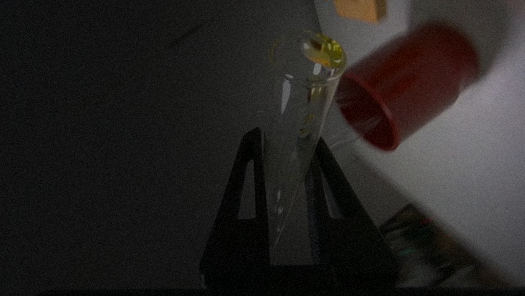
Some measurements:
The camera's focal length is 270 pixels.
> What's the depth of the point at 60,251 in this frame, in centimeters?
42.4 centimetres.
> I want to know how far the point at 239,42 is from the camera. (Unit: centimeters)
36.4 centimetres.
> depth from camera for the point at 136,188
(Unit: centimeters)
42.1 centimetres.
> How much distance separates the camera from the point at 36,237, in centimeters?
39.4 centimetres.
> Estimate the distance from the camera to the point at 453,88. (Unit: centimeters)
20.6 centimetres.
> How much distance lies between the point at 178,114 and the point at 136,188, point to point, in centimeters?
14.5 centimetres.
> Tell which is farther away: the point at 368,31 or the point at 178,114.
The point at 178,114.
